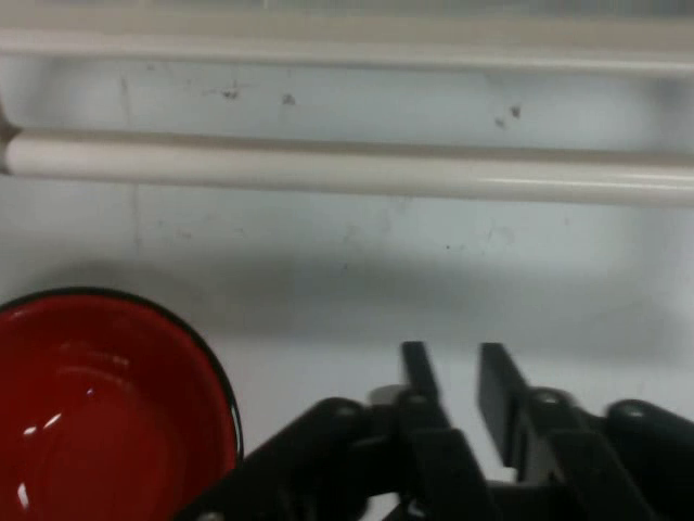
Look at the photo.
<question>How far away from the viewer does the red bowl at x=97, y=413 sit? Answer in a sentence.</question>
<answer>The camera is separated from the red bowl at x=97, y=413 by 296 mm.</answer>
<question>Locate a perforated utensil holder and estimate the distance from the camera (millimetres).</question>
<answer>The camera can't see the perforated utensil holder from here.</answer>
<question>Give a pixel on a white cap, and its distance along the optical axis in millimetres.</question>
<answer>I can't spot any white cap.</answer>
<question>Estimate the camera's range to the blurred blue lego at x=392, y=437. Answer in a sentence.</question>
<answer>I don't see a blurred blue lego.</answer>
